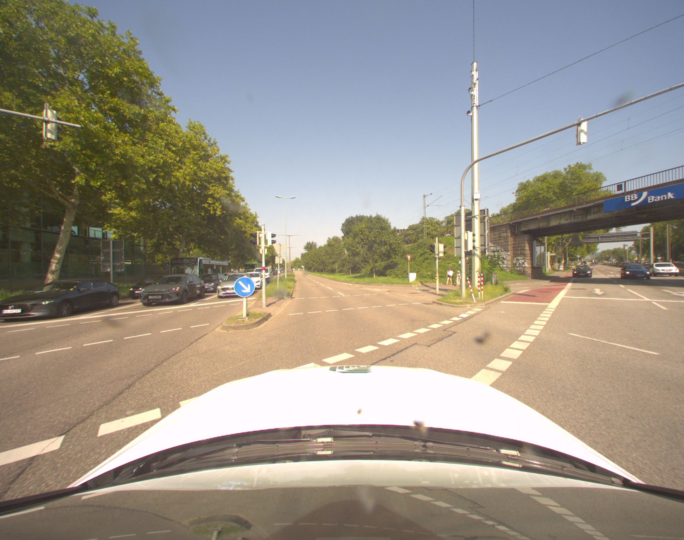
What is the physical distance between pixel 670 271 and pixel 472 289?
34019 mm

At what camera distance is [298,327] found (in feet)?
22.7

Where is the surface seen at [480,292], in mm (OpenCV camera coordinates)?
(5980, 1056, 11477)

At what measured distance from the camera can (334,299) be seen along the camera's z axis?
13.4 meters

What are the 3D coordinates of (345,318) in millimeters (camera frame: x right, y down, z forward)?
(-50, 1587, 8259)

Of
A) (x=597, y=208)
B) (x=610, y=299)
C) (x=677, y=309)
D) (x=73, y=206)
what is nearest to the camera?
(x=677, y=309)

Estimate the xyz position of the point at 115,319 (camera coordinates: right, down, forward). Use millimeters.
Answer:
(-8189, 1797, 9076)

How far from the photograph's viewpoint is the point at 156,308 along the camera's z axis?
38.3ft

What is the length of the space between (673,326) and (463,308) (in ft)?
16.6

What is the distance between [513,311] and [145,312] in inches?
558

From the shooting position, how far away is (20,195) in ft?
49.9

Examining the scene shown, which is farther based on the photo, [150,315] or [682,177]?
[682,177]

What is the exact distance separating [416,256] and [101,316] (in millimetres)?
31782

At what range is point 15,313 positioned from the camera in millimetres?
8939

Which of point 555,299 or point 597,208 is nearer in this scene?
point 555,299

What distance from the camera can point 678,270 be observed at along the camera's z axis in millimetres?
28396

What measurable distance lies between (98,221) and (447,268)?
3107 cm

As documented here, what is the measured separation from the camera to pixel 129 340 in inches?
239

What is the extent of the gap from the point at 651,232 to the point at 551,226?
41496 millimetres

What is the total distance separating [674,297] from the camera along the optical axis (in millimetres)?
11872

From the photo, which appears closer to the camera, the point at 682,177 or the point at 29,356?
the point at 29,356

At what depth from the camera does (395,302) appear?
1223cm

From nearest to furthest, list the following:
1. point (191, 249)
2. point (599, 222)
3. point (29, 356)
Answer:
1. point (29, 356)
2. point (599, 222)
3. point (191, 249)
